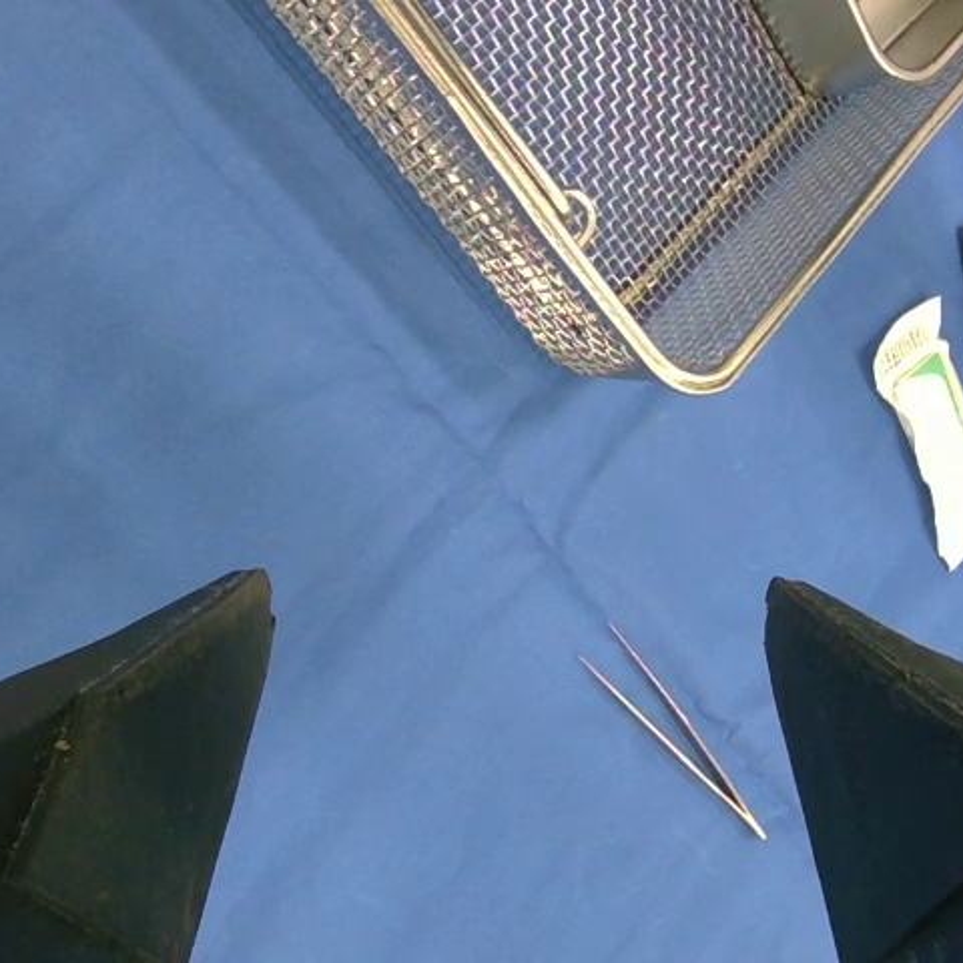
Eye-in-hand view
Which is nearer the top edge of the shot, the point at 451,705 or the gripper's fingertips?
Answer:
the gripper's fingertips
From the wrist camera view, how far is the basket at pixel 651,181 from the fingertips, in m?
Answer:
0.23
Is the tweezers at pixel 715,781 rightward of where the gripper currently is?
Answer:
yes
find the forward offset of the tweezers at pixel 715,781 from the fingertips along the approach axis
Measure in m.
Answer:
0.06
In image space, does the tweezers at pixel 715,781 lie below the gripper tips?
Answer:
yes
